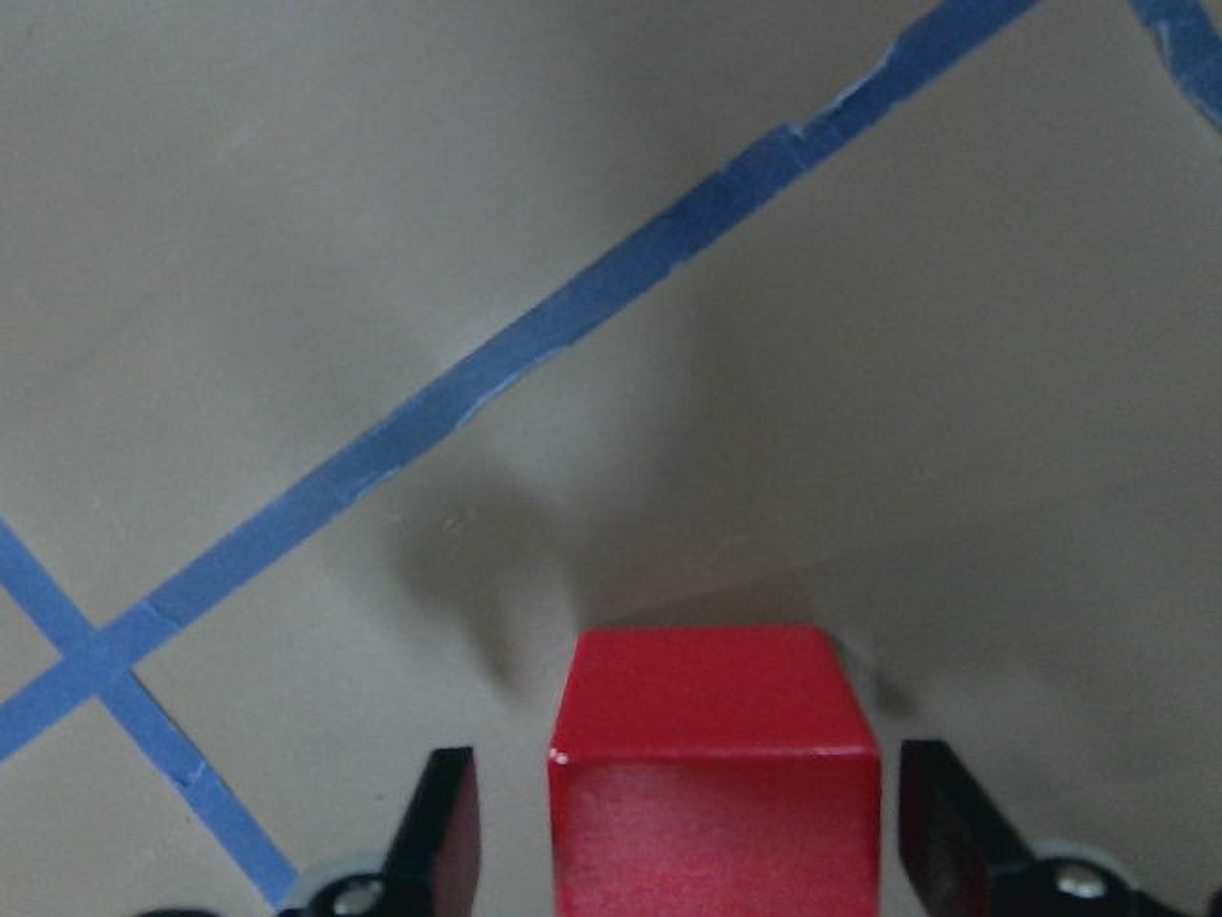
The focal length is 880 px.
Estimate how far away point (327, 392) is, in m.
0.17
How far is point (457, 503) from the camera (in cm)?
17.5
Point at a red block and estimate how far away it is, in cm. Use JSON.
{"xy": [715, 755], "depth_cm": 13.0}
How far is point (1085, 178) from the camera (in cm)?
15.9
